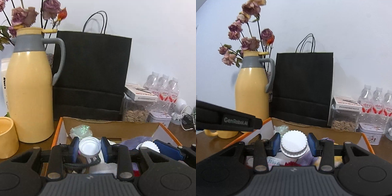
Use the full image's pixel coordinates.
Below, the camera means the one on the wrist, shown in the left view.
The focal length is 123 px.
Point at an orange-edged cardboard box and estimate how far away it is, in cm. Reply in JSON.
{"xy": [111, 127], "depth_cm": 36.0}
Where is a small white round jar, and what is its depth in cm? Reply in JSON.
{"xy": [89, 147], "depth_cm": 12.8}
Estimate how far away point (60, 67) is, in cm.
28.7
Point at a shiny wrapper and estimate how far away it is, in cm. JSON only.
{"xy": [82, 129], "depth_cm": 31.6}
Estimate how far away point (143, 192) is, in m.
0.044
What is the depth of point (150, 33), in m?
0.416
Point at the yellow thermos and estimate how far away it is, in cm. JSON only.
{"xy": [30, 92], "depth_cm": 26.7}
